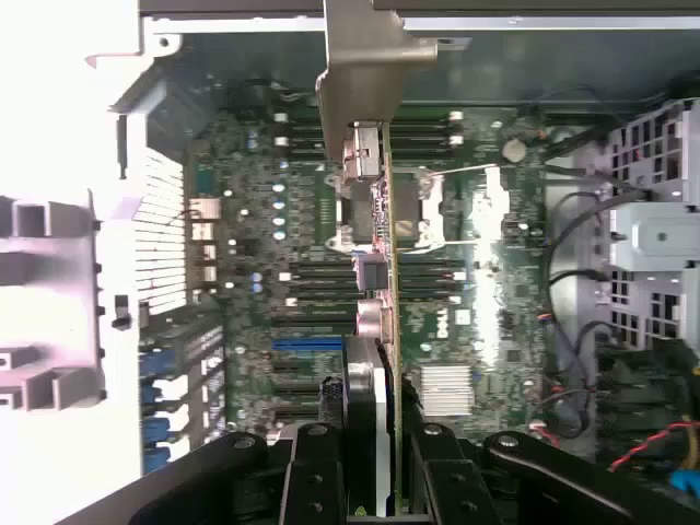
In terms of distance from the camera, does the spot at pixel 595,304 exceed the spot at pixel 457,491? Write 1 for yes and 0 for no.
Answer: 1
How distant is the spot at pixel 595,304 from the spot at pixel 607,287 in inches?
Answer: about 0.8 in
Along the viewing direction, how far away is the spot at pixel 609,57 in inches?
Answer: about 11.3 in
Camera distance of the spot at pixel 418,92 in inches?
Answer: about 13.9 in
For this image, is the spot at pixel 457,456 less than 5 in away from the camera? Write 1 for yes and 0 for no.
Answer: 1
